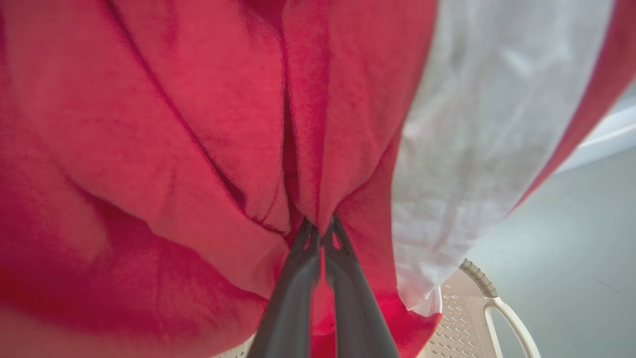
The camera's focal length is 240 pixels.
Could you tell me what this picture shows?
A dark two-fingered gripper is pinching a bunch of red fabric with a white section, above a cream-coloured perforated plastic basket on a pale surface.

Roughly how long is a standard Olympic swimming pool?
An Olympic swimming pool is 50 metres long.

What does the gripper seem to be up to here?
It seems to be handling a piece of red and white fabric at a basket, either lifting it out or putting it in.

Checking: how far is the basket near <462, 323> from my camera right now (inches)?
About 8.8 in

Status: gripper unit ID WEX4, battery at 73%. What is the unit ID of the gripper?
The gripper's unit ID is WEX4.

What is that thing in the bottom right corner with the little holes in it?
It looks like a cream plastic basket with a handle.

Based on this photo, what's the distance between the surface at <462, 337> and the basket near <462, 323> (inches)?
About 0.6 in

